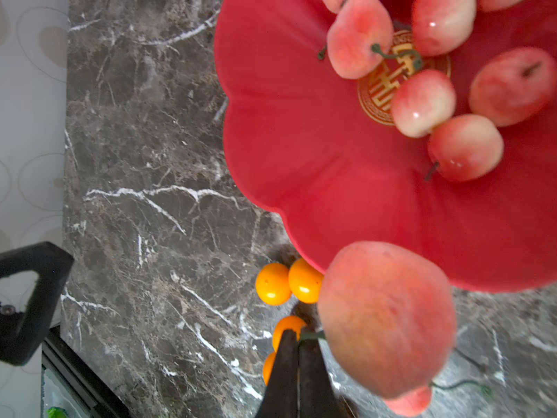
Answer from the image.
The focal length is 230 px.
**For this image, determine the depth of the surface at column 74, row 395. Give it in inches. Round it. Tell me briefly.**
Close to 18 inches.

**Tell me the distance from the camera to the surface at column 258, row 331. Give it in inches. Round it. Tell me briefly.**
Estimated at 10 inches.

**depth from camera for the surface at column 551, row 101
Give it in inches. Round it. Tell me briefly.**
Approximately 4 inches.

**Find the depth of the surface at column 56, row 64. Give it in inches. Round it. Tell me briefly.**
Depth: 17 inches.

